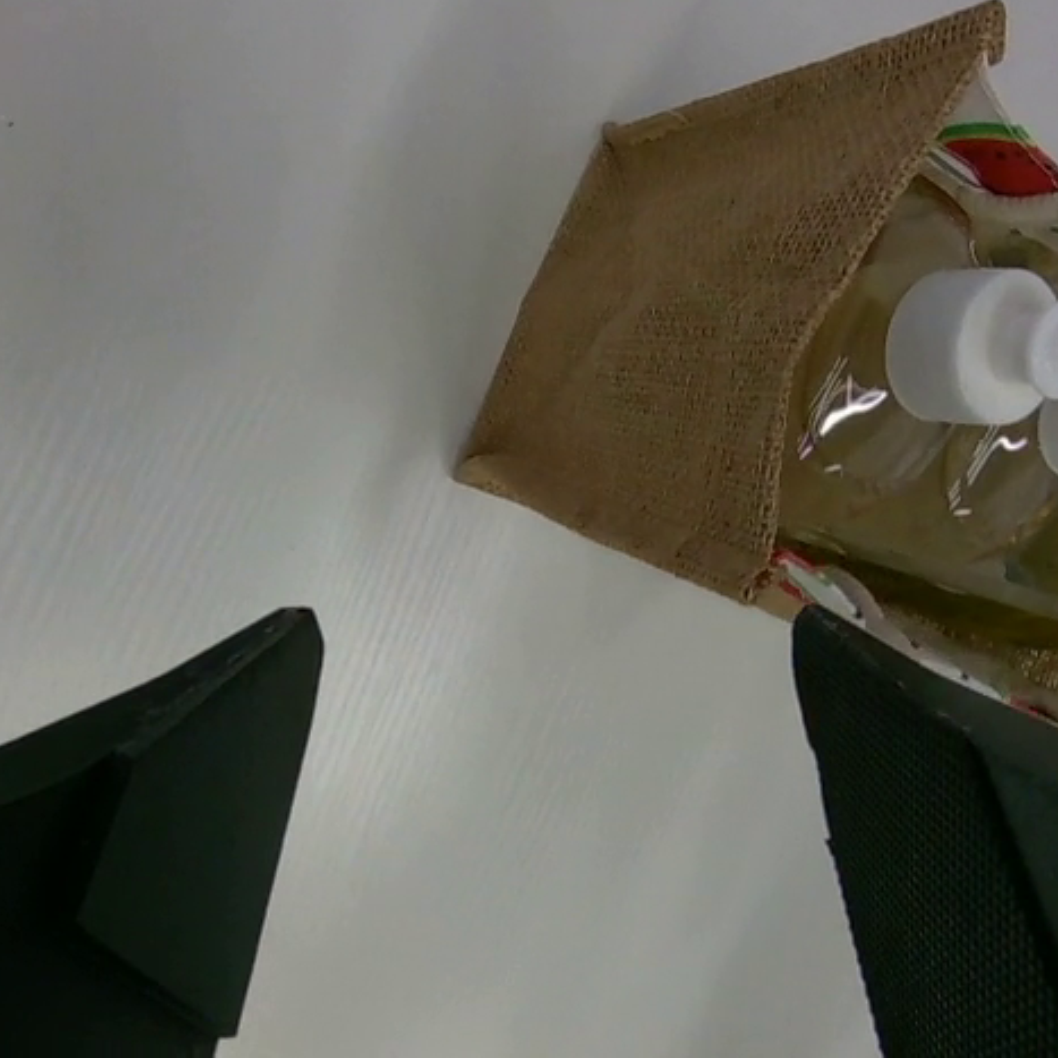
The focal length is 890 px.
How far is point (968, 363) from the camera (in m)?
0.172
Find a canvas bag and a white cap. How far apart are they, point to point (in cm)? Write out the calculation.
Canvas bag: pixel (723, 214), depth: about 23.7 cm
White cap: pixel (986, 343), depth: about 17.1 cm
Offset across the image: about 6.1 cm
Depth offset = 23.7 - 17.1 = 6.6 cm
Distance = sqrt(offset across the image^2 + depth offset^2) = sqrt(6.1^2 + 6.6^2) = 9.0 cm
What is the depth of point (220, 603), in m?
0.293
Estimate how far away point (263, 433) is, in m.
0.288
